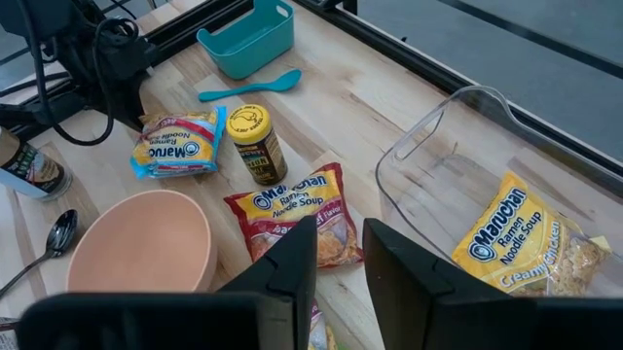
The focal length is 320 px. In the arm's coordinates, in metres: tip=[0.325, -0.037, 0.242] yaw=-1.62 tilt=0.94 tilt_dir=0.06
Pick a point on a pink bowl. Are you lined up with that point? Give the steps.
Pink bowl: at (146, 249)
Where the gripper would land if lowered vertically: (357, 327)
Error right in the image ≈ -0.242 m
Error up in the image ≈ 0.083 m
Image right, in the arm's axes = (cos(yaw), sin(yaw)) = (cos(-1.62), sin(-1.62)) = (-0.049, -0.999)
Image up, in the arm's axes = (-sin(yaw), cos(yaw)) = (0.999, -0.049)
Move = error right × image right + error up × image up = -0.242 × (-0.049, -0.999) + 0.083 × (0.999, -0.049) = (0.095, 0.238) m
Goal = tip + move = (0.325, -0.037) + (0.095, 0.238) = (0.420, 0.201) m
Distance to move = √(0.095² + 0.238²) = 0.256 m
Lined up (within 0.02 m)? 0.256 ≥ 0.02, so no
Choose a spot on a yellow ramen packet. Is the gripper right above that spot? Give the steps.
Yellow ramen packet: at (527, 251)
Where the gripper would land if lowered vertically: (357, 327)
Error right in the image ≈ 0.159 m
Error up in the image ≈ 0.054 m
Image right, in the arm's axes = (cos(yaw), sin(yaw)) = (cos(-1.62), sin(-1.62)) = (-0.049, -0.999)
Image up, in the arm's axes = (-sin(yaw), cos(yaw)) = (0.999, -0.049)
Move = error right × image right + error up × image up = 0.159 × (-0.049, -0.999) + 0.054 × (0.999, -0.049) = (0.046, -0.161) m
Goal = tip + move = (0.325, -0.037) + (0.046, -0.161) = (0.371, -0.198) m
Distance to move = √(0.046² + (-0.161)²) = 0.167 m
Lined up (within 0.02 m)? 0.167 ≥ 0.02, so no
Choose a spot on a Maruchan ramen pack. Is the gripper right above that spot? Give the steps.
Maruchan ramen pack: at (176, 147)
Where the gripper would land if lowered vertically: (357, 327)
Error right in the image ≈ -0.223 m
Error up in the image ≈ 0.214 m
Image right, in the arm's axes = (cos(yaw), sin(yaw)) = (cos(-1.62), sin(-1.62)) = (-0.049, -0.999)
Image up, in the arm's axes = (-sin(yaw), cos(yaw)) = (0.999, -0.049)
Move = error right × image right + error up × image up = -0.223 × (-0.049, -0.999) + 0.214 × (0.999, -0.049) = (0.225, 0.212) m
Goal = tip + move = (0.325, -0.037) + (0.225, 0.212) = (0.550, 0.175) m
Distance to move = √(0.225² + 0.212²) = 0.309 m
Lined up (within 0.02 m)? 0.309 ≥ 0.02, so no
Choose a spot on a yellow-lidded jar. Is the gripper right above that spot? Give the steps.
Yellow-lidded jar: at (249, 126)
Where the gripper would land if lowered vertically: (357, 327)
Error right in the image ≈ -0.098 m
Error up in the image ≈ 0.181 m
Image right, in the arm's axes = (cos(yaw), sin(yaw)) = (cos(-1.62), sin(-1.62)) = (-0.049, -0.999)
Image up, in the arm's axes = (-sin(yaw), cos(yaw)) = (0.999, -0.049)
Move = error right × image right + error up × image up = -0.098 × (-0.049, -0.999) + 0.181 × (0.999, -0.049) = (0.186, 0.089) m
Goal = tip + move = (0.325, -0.037) + (0.186, 0.089) = (0.511, 0.052) m
Distance to move = √(0.186² + 0.089²) = 0.206 m
Lined up (within 0.02 m)? 0.206 ≥ 0.02, so no
